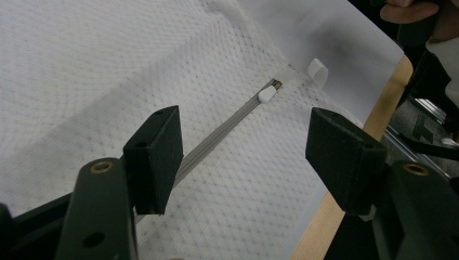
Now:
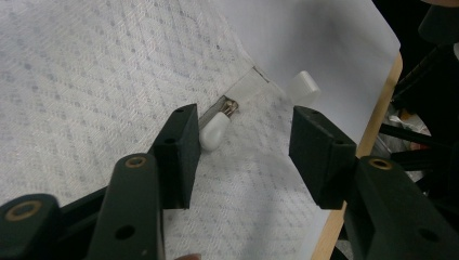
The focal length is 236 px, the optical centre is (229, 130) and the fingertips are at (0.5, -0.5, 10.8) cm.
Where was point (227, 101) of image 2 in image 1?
[275, 81]
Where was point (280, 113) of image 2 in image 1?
[307, 89]
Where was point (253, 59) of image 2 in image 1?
[288, 59]
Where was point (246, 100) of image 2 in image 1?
[286, 81]
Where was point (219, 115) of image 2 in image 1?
[271, 86]
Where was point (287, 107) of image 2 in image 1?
[311, 85]
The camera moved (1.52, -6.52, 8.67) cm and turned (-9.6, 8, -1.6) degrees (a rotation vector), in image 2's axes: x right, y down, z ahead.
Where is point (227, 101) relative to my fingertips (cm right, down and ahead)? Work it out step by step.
Match in image 1: (275, 81)
Lens distortion: small
With the camera's turn undone = (275, 81) rotated by (9.6, -8, 1.6) degrees = (245, 40)
Shift in y = 40 - 101 = -61 px
Pixels from centre = 40 - 130 = -90 px
Depth = (focal length · move down - pixels from centre · move ahead) / shift = (236 · (-6.52) - (-90) · 8.67) / (-61) = (-1538.72 - (-780.3)) / (-61) = -758.42 / (-61) = 12.4 cm
Right of the camera = (x - centre x) · depth / focal length = (227 - 229) · 12.4 / 236 = -0.1 cm
Down from the camera = (y - centre y) · depth / focal length = (101 - 130) · 12.4 / 236 = -1.5 cm
Offset = (right, down, depth) - fingertips = (-0.1, -1.5, 12.4) - (0.5, -0.5, 10.8) = (-0.6, -1.0, 1.6) cm
Between the fingers? no
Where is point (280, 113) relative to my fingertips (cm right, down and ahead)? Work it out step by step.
Match in image 1: (307, 89)
Lens distortion: small
With the camera's turn undone = (307, 89) rotated by (9.6, -8, 1.6) degrees = (276, 51)
Shift in y = 51 - 113 = -62 px
Pixels from centre = 51 - 130 = -79 px
Depth = (focal length · move down - pixels from centre · move ahead) / shift = (236 · (-6.52) - (-79) · 8.67) / (-62) = (-1538.72 - (-684.93)) / (-62) = -853.79 / (-62) = 13.8 cm
Right of the camera = (x - centre x) · depth / focal length = (280 - 229) · 13.8 / 236 = 3.0 cm
Down from the camera = (y - centre y) · depth / focal length = (113 - 130) · 13.8 / 236 = -1.0 cm
Offset = (right, down, depth) - fingertips = (3.0, -1.0, 13.8) - (0.5, -0.5, 10.8) = (2.5, -0.5, 3.0) cm
Between the fingers? no
